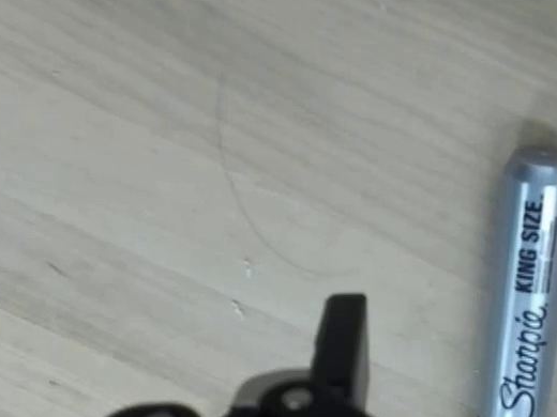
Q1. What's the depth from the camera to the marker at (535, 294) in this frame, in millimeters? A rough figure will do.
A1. Roughly 208 mm.

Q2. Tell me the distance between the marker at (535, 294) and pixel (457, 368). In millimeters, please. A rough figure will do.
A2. Roughly 49 mm.

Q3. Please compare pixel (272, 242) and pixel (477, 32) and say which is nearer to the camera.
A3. Pixel (477, 32).

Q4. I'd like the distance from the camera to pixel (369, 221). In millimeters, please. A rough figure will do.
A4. Roughly 237 mm.

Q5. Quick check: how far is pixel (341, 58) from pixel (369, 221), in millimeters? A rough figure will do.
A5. Roughly 49 mm.

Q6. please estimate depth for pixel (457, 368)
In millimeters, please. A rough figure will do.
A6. Roughly 247 mm.

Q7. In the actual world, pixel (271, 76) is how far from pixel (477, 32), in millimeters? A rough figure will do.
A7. Roughly 59 mm.

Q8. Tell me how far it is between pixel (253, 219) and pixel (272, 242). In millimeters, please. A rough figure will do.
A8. Roughly 9 mm.

